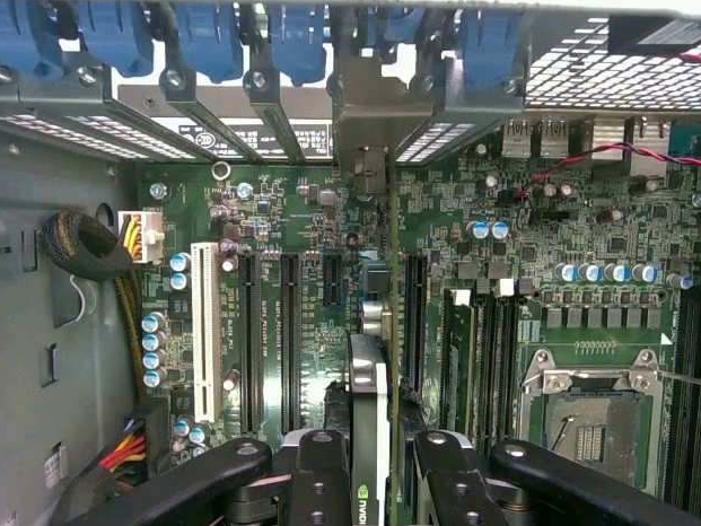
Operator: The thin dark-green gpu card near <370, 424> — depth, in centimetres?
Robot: I'd say 13.1 cm.
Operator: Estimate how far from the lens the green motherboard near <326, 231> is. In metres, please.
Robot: 0.219 m, roughly.
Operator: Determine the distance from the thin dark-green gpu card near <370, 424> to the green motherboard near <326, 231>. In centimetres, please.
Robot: Around 11.0 cm.
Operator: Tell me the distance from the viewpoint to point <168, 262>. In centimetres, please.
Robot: 21.6 cm, roughly.
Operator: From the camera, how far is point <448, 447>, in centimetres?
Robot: 10.3 cm or so.
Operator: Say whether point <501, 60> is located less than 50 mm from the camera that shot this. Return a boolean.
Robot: False
